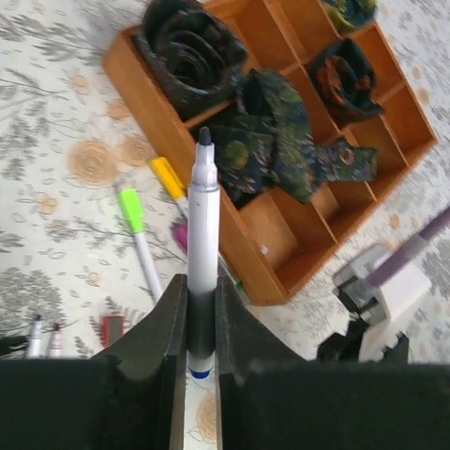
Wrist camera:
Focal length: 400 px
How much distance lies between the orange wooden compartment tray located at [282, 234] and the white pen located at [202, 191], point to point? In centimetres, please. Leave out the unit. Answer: 31.5
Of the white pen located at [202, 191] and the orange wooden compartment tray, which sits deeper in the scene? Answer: orange wooden compartment tray
